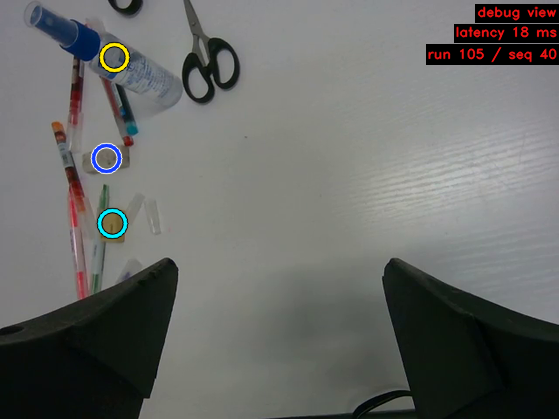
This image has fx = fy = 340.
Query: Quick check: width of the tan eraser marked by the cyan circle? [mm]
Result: about 25 mm
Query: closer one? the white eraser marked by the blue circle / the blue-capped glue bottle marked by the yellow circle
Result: the blue-capped glue bottle
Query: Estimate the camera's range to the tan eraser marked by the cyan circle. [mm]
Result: about 335 mm
